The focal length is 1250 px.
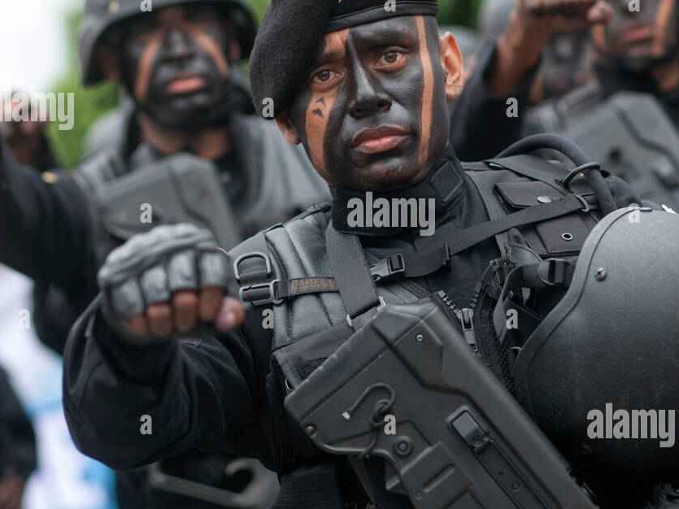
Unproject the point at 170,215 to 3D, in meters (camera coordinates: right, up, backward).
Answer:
(-0.52, 0.12, -3.89)

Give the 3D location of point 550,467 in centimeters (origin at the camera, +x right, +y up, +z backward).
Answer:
(36, -36, -211)

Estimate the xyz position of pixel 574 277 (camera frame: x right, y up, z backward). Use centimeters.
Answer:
(42, -4, -222)

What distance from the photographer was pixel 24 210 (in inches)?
146

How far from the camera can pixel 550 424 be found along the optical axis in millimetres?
2214

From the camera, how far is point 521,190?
253 cm

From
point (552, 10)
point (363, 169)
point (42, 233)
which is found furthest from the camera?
point (42, 233)

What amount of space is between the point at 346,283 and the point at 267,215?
1625 millimetres

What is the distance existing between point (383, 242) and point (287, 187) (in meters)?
1.56

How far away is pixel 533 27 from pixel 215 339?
1.36 meters

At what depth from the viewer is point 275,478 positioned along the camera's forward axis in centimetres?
413

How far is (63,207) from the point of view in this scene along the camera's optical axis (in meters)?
3.92

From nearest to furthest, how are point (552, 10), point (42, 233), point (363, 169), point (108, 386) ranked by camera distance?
point (108, 386) → point (363, 169) → point (552, 10) → point (42, 233)

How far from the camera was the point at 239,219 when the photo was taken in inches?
159

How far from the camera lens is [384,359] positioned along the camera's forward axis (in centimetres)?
213

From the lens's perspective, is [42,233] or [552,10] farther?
[42,233]

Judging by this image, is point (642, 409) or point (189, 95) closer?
point (642, 409)

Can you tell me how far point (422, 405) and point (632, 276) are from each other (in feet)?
1.41

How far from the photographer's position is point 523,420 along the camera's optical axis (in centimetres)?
213

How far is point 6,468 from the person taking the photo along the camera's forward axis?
204 inches

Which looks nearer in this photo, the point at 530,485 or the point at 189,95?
the point at 530,485

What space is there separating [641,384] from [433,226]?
56 centimetres

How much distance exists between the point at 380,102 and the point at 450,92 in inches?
10.6
